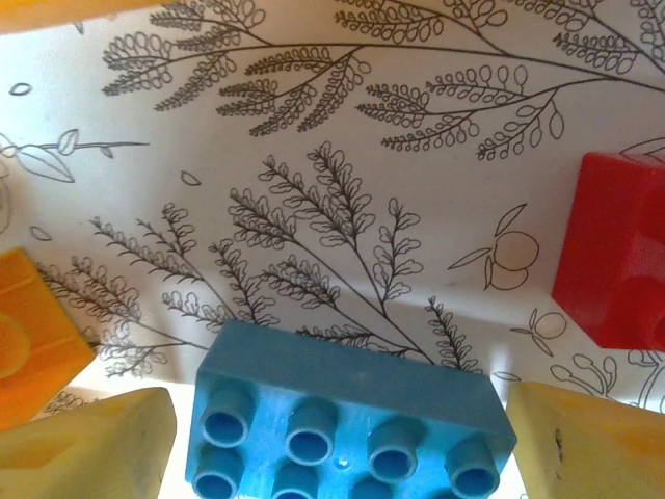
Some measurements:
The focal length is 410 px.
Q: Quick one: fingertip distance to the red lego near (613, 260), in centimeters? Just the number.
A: 6.2
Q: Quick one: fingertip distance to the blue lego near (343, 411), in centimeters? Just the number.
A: 1.5
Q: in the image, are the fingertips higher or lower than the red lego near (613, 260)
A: lower
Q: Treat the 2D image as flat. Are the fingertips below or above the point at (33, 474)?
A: above
